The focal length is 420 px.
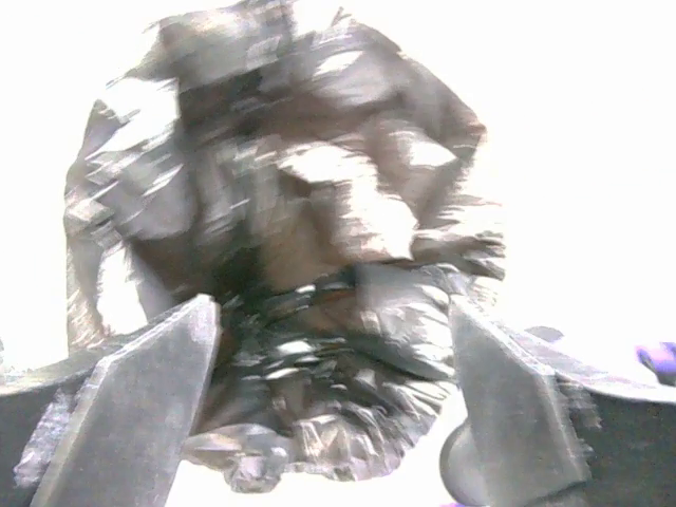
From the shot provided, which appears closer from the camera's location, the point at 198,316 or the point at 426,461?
the point at 198,316

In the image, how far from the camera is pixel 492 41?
57.0 centimetres

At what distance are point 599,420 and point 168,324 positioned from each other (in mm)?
98

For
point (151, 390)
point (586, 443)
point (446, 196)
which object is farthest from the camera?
point (446, 196)

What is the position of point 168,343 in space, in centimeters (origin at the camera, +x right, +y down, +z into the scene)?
(-4.6, 2.4, 10.7)

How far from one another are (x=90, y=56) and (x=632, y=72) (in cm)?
63.5

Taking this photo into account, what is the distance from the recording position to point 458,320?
0.132 meters

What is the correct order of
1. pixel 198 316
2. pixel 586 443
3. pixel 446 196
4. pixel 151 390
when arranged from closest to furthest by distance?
pixel 586 443, pixel 151 390, pixel 198 316, pixel 446 196

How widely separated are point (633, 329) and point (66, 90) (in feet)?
2.573

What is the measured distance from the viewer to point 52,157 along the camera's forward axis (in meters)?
0.439

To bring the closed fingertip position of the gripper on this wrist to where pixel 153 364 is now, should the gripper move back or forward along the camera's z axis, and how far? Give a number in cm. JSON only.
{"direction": "back", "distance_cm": 5.0}

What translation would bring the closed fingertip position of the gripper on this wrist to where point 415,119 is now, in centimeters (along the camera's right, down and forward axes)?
(4.5, -9.3, 8.6)

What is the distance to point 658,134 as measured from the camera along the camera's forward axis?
50.9cm

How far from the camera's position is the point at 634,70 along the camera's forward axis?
499 mm

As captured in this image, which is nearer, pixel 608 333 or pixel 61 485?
pixel 61 485

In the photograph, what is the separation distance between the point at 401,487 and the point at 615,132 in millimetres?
542

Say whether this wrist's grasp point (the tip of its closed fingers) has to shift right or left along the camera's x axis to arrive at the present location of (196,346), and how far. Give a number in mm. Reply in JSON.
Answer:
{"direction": "left", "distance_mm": 40}

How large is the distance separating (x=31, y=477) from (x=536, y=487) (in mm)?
88

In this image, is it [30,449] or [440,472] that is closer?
[30,449]

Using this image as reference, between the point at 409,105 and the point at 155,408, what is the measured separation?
19.6cm

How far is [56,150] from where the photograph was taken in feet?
1.445

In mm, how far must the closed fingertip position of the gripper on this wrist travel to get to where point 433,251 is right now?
113

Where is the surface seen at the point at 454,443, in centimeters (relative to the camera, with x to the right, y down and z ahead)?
(13.3, 23.4, 50.3)

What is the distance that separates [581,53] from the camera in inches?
21.74

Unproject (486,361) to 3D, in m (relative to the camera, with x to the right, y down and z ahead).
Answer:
(0.036, 0.028, 0.106)

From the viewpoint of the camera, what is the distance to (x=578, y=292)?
0.572 meters

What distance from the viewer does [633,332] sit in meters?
0.586
